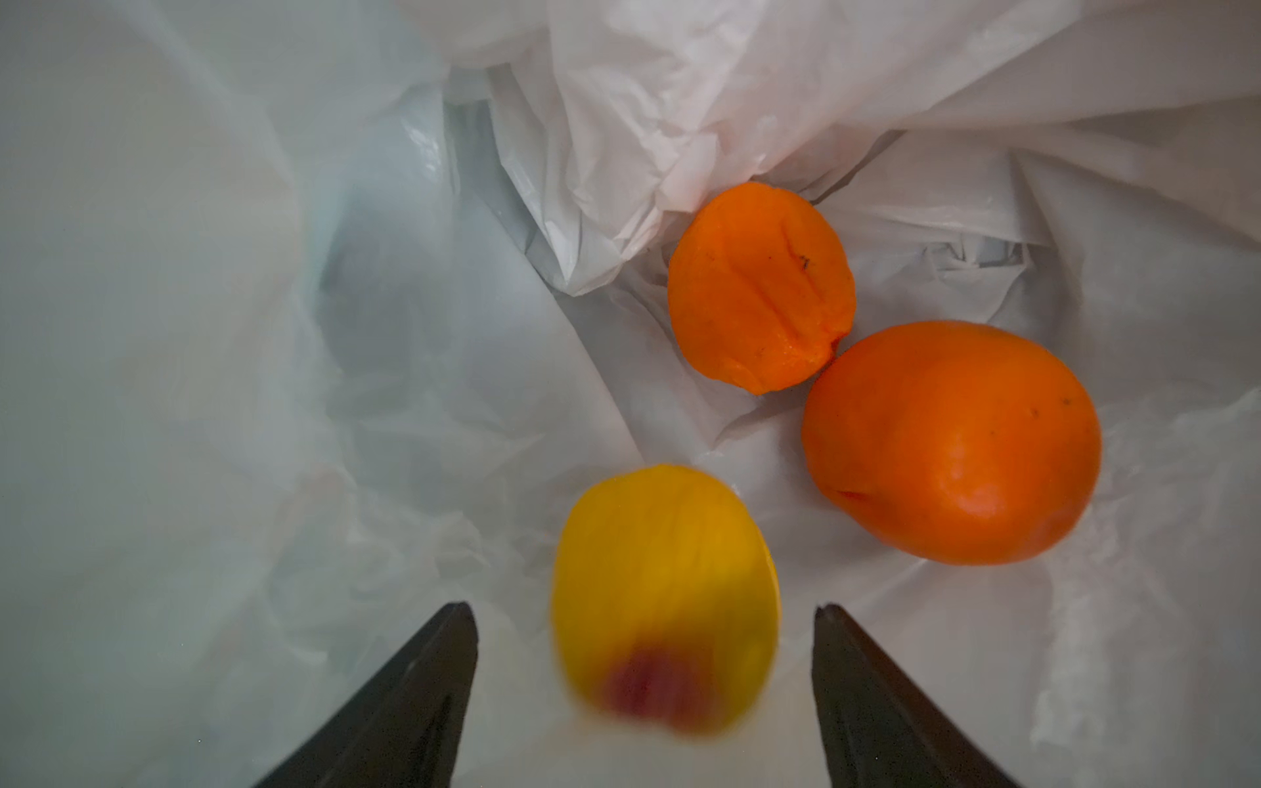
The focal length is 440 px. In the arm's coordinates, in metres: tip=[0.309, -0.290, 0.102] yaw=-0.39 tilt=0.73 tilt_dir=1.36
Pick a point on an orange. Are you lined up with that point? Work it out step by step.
Orange: pixel (952, 438)
Where the gripper would land, going straight down: (668, 571)
Error right in the image ≈ 0.084 m
Error up in the image ≈ 0.042 m
Image right, in the arm's axes = (cos(yaw), sin(yaw)) = (cos(-0.39), sin(-0.39)) = (0.925, -0.380)
Image up, in the arm's axes = (-sin(yaw), cos(yaw)) = (0.380, 0.925)
Move = error right × image right + error up × image up = 0.084 × (0.925, -0.380) + 0.042 × (0.380, 0.925) = (0.094, 0.007) m
New position = tip + move = (0.309, -0.290) + (0.094, 0.007) = (0.403, -0.283) m
Length of the move = √(0.094² + 0.007²) = 0.094 m
Lined up (within 0.02 m)? 0.094 ≥ 0.02, so no
